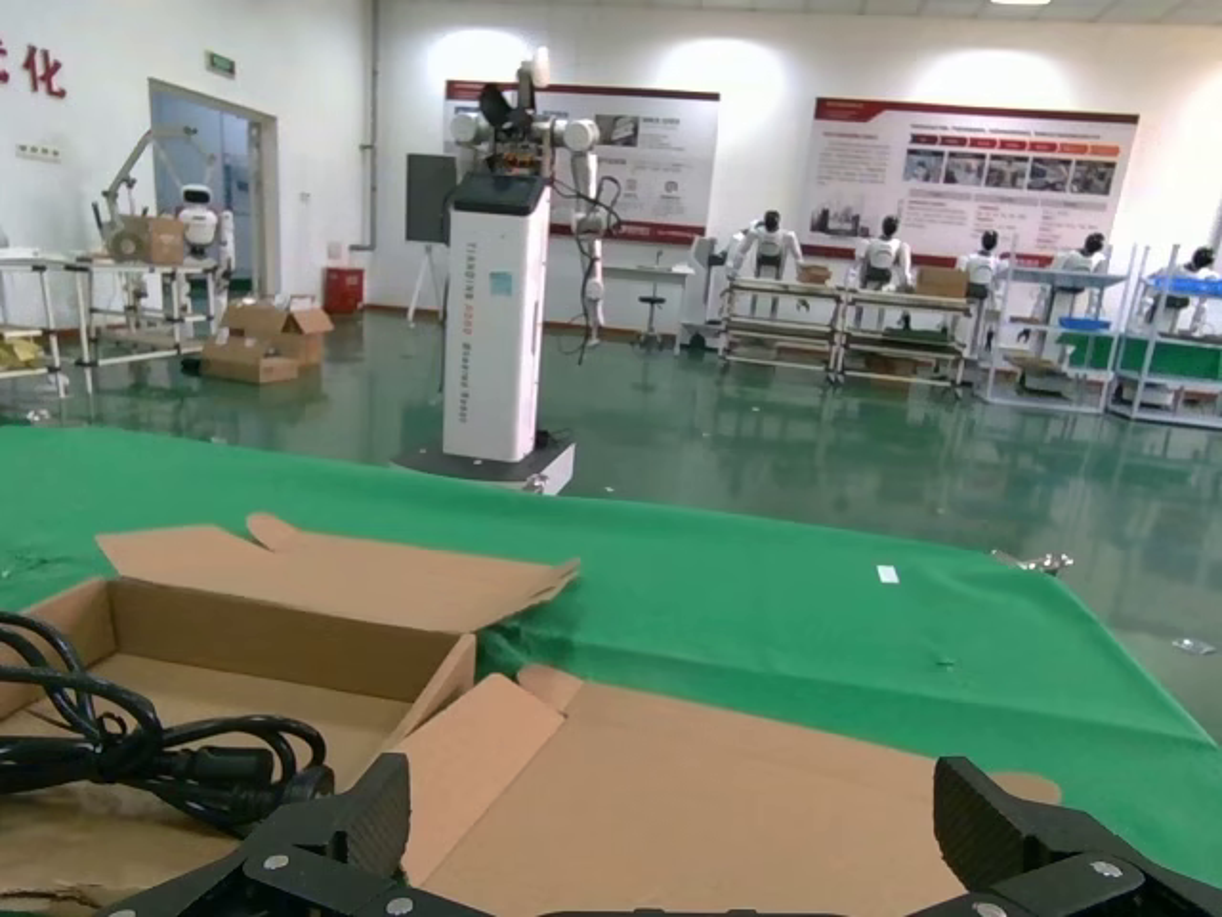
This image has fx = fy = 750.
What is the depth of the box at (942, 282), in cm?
558.8
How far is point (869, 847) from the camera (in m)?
0.364
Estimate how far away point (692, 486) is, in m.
3.436
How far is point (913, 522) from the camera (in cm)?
320.1
